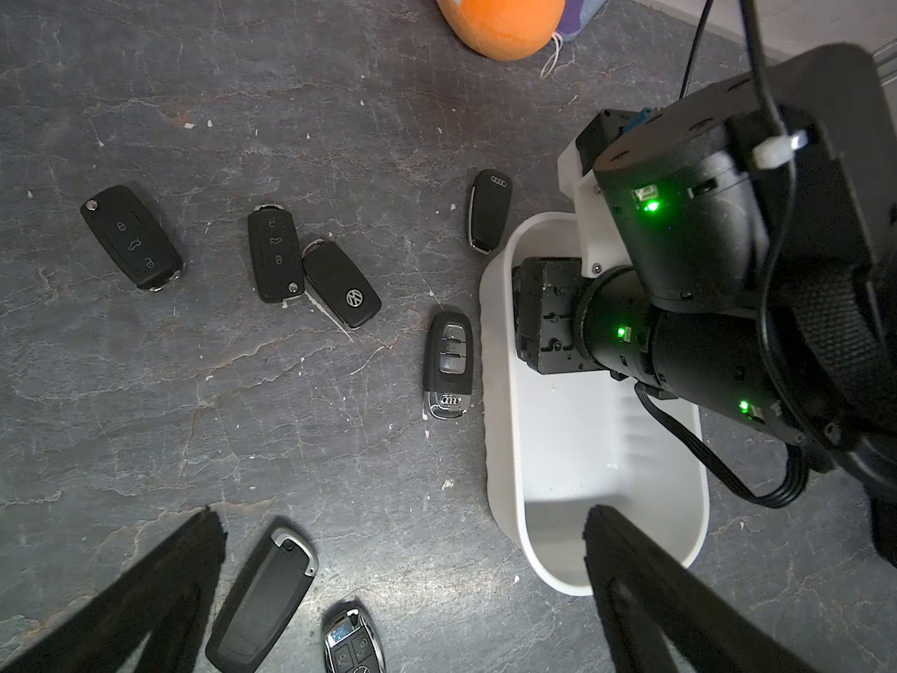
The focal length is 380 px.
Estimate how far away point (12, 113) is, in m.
0.256
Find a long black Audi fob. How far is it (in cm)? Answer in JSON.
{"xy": [272, 585], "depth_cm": 23.9}
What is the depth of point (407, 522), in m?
0.281
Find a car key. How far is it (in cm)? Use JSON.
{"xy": [133, 239], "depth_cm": 24.7}
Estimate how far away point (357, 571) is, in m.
0.267
